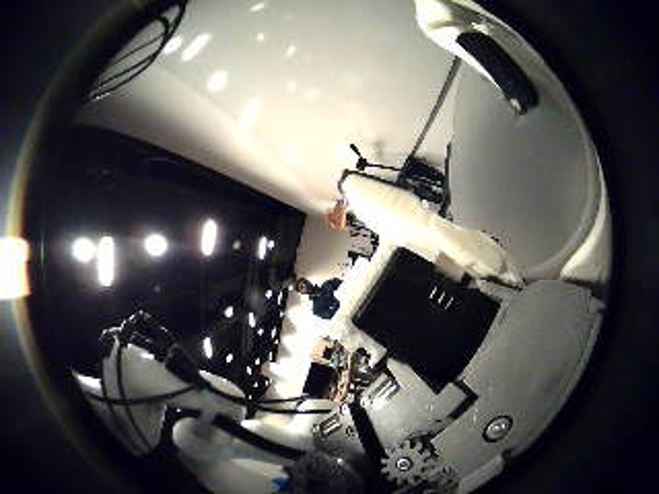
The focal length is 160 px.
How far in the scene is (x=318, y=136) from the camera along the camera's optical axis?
1008 mm

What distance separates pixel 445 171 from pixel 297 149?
1161 millimetres

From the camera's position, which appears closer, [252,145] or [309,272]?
[252,145]

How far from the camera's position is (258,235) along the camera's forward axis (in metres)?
4.325

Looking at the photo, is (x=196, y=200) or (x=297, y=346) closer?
(x=196, y=200)

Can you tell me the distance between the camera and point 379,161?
1155 mm

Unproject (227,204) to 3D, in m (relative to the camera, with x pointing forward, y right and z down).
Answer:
(2.976, -2.156, -0.825)

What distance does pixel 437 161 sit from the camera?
0.871m

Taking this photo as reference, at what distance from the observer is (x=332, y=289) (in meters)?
1.968

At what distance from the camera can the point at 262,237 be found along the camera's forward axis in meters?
4.493

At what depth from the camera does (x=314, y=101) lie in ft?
2.135

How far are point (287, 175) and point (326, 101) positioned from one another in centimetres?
156.1

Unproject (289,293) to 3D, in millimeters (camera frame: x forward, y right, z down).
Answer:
(7311, -1884, 2414)

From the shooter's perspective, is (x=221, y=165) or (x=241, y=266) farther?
(x=241, y=266)

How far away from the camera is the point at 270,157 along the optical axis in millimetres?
1516

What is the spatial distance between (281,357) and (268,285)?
449.7 cm

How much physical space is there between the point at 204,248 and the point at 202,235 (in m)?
0.229

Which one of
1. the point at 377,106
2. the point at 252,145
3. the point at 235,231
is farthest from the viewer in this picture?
the point at 235,231

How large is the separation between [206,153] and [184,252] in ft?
5.892

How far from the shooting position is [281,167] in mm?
1779

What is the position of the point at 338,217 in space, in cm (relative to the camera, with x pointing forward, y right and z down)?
(277.2, 18.3, -46.4)

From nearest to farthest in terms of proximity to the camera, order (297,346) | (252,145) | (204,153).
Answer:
(252,145) < (204,153) < (297,346)

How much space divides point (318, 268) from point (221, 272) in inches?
177.87
